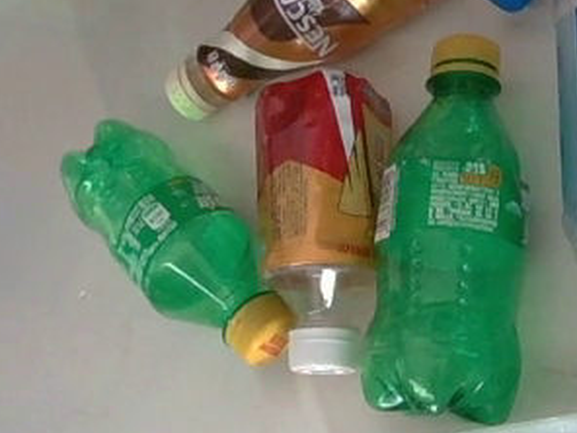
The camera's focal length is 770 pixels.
What's the 3D distance the yellow cap @ [256, 330] to the green bottle @ [451, 223], in cm? A rough figure will do. Format: JSON
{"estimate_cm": 10}
Quick check: width of the yellow cap @ [256, 330], in cm? A rough figure will do. Format: JSON
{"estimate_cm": 3}
How much does the green bottle @ [451, 223] measure along its longest side, in cm? A rough figure will do. Format: JSON
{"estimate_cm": 16}
Would the green bottle @ [451, 223] go between two walls 2.7 cm apart? Format: JSON
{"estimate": false}
How far away does the green bottle @ [451, 223] sit from the point where this was shot, in cm? A rough figure will do. Format: JSON
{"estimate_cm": 29}
